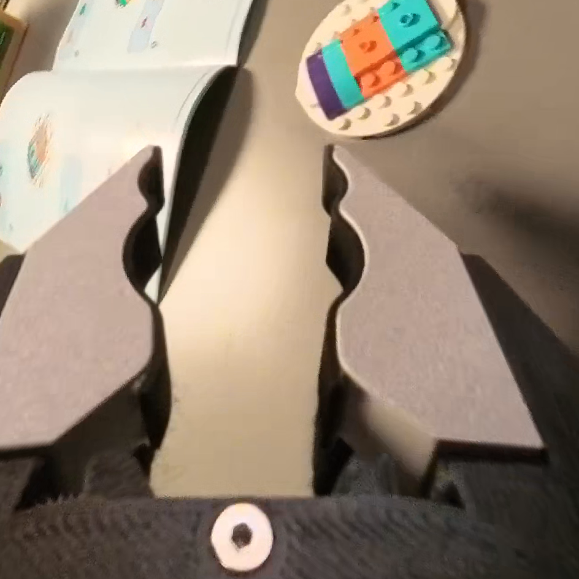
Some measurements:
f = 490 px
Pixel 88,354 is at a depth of 2.9 inches.
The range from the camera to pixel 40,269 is 3.4 inches.
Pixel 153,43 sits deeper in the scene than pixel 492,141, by 3.6 inches.
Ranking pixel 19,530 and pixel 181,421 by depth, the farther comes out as pixel 181,421.
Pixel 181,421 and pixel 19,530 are 5.8 inches apart.
